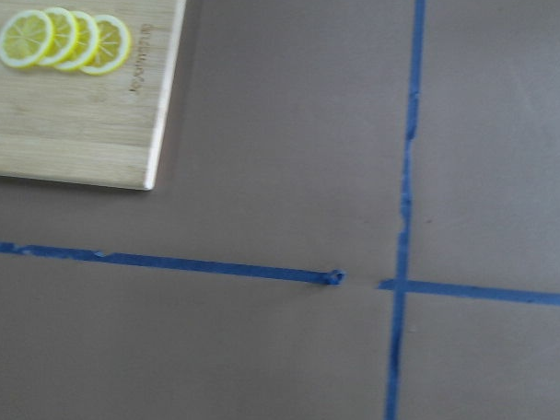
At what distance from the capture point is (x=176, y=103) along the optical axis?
400mm

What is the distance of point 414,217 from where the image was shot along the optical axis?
377 mm

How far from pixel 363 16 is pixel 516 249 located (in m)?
0.26

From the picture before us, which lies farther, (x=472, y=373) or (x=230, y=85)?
(x=230, y=85)

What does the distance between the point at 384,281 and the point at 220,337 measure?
0.15 meters

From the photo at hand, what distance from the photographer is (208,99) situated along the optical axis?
15.73 inches

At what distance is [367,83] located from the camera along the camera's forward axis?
39.7 centimetres

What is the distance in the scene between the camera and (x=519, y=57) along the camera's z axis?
0.40m

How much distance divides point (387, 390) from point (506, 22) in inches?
13.88

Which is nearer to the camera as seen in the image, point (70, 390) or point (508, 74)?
point (70, 390)

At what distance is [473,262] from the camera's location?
14.55 inches

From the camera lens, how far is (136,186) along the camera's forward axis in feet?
1.23

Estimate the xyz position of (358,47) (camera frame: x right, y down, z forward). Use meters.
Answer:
(0.074, -0.154, 0.402)

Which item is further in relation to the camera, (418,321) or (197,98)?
(197,98)

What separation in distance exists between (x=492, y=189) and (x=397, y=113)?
10.7 cm

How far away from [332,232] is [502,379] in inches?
7.30

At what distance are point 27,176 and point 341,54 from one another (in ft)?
1.02

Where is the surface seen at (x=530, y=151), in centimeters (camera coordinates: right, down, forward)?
(22.5, -5.2, 38.2)

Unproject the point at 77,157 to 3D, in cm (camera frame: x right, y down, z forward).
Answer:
(-18.1, -4.7, 37.9)

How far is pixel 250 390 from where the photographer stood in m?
0.36

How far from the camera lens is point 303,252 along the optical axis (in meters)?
0.38
